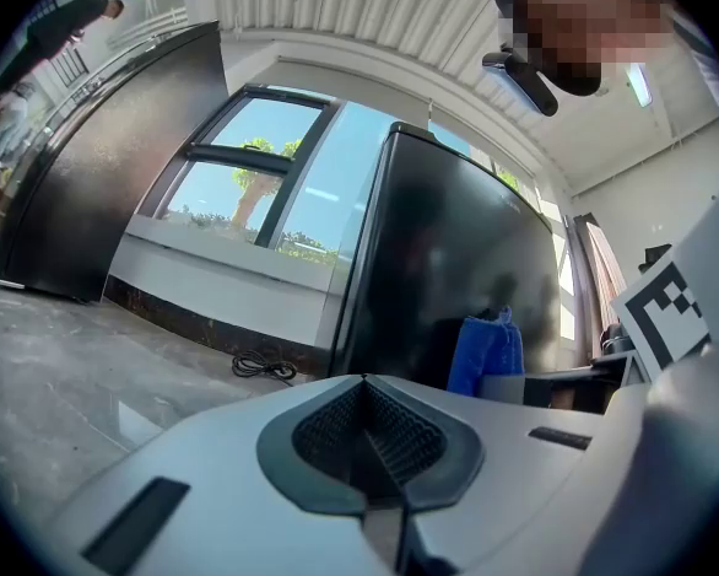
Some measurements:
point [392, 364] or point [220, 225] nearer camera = point [392, 364]
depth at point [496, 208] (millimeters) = 221
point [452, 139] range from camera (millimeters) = 1706
